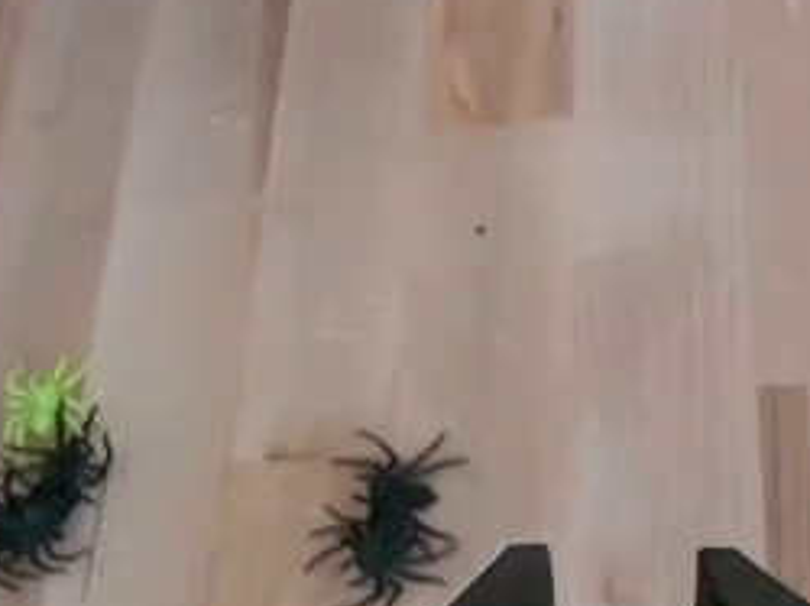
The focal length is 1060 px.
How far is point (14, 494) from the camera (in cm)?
27.0
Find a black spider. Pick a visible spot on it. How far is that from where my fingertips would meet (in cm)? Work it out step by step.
Where the fingertips would meet: pixel (643, 605), depth ≈ 10.9 cm
Black spider: pixel (380, 520), depth ≈ 24.9 cm
Forward = object depth − fingertip depth = 24.9 − 10.9 = 14.0 cm
Right of the fingertips ≈ -4.8 cm
Down from the fingertips ≈ 0.4 cm
Distance = √(forward² + right² + down²) = √(14.0² + (-4.8)² + 0.4²) = 14.8 cm
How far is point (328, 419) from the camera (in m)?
0.262
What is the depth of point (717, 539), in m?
0.232
